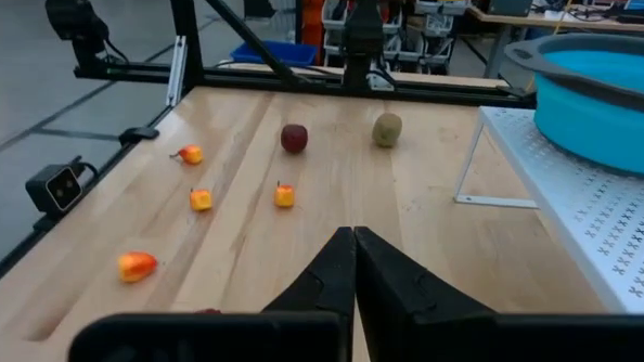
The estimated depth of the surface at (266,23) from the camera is 3637 millimetres.
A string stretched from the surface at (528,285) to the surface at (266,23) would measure 3795 millimetres.
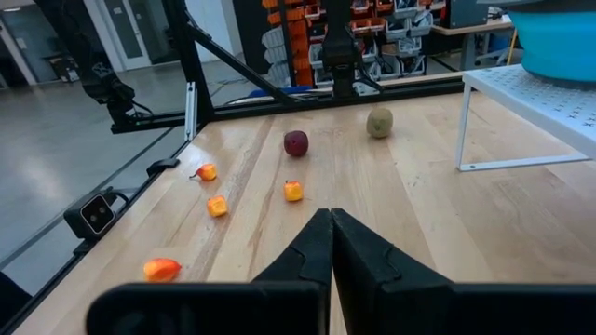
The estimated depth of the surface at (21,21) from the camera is 4802 millimetres.
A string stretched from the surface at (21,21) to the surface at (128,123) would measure 6096 millimetres.
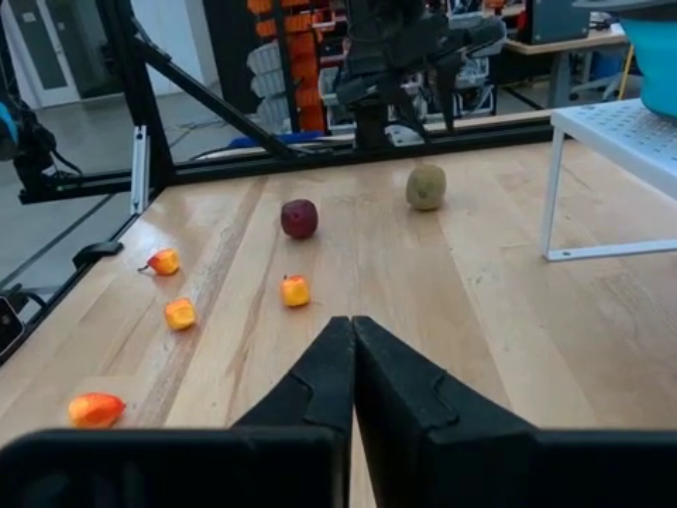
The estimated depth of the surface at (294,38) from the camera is 2526 millimetres.
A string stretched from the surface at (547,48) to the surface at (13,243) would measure 3286 millimetres.
